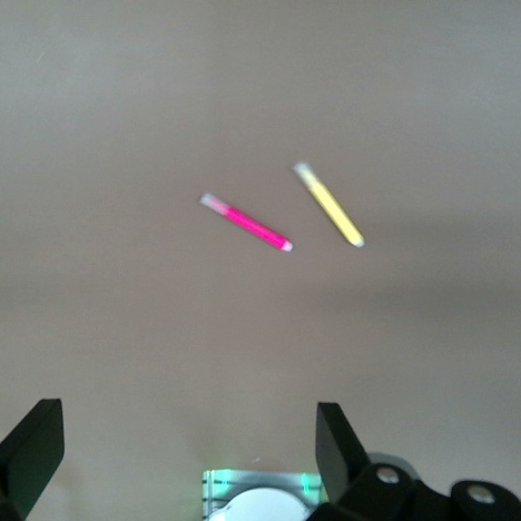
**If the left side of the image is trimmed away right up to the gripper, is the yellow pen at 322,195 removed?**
no

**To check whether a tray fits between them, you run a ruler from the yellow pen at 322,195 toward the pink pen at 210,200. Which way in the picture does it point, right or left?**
left

